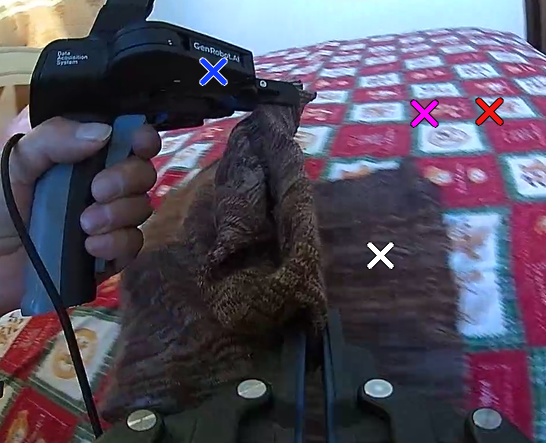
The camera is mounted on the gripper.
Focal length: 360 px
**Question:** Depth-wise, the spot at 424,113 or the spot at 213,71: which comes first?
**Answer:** The spot at 213,71 is closer to the camera.

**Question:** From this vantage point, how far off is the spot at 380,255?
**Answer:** Roughly 23.6 cm.

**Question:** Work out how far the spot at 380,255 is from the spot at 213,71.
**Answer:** roughly 16.0 cm

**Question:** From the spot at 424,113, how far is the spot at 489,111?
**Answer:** About 9.4 cm, straight-line.

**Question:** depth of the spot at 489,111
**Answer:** About 40.2 cm.

